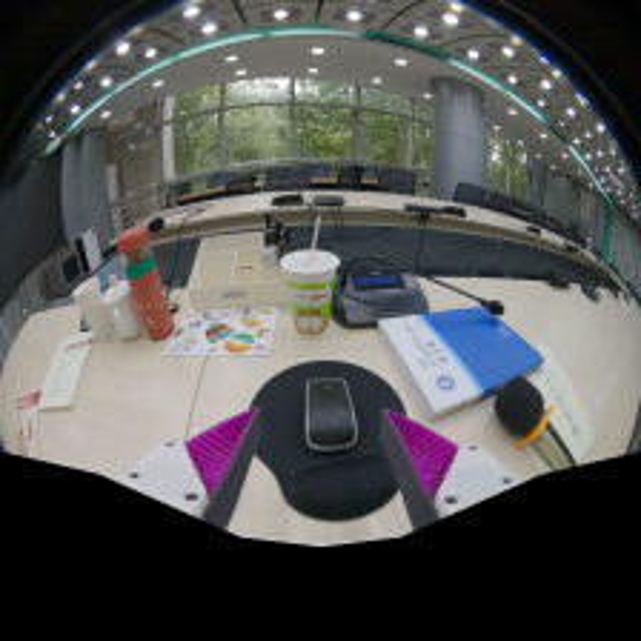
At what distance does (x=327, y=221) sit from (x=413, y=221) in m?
0.595

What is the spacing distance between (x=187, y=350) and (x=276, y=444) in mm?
251

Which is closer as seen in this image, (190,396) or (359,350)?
(190,396)

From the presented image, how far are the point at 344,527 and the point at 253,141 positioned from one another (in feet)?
17.917

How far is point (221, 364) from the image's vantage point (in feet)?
1.264

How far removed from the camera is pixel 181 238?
142.1cm

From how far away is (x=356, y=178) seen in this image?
2.534m

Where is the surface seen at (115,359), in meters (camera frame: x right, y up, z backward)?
(-0.419, -0.081, -0.375)

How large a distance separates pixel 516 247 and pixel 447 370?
8.132 ft

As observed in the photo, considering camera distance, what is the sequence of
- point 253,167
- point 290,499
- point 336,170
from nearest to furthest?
point 290,499
point 253,167
point 336,170

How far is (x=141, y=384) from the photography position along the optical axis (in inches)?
13.11

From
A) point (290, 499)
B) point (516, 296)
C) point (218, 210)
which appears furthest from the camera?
point (218, 210)

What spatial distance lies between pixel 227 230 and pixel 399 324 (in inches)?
53.84

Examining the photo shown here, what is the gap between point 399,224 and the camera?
1540 millimetres

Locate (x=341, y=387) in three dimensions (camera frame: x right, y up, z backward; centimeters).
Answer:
(2.8, -9.1, -32.6)

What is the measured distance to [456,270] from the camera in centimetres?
196.4

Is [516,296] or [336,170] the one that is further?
[336,170]

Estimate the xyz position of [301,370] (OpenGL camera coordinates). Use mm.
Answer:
(-29, -77, -375)

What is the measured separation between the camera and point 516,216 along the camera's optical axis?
3476mm

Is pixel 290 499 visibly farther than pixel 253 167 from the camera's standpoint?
No

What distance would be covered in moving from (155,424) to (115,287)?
0.294 metres

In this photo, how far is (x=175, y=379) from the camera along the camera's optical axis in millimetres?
353

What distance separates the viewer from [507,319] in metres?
0.496
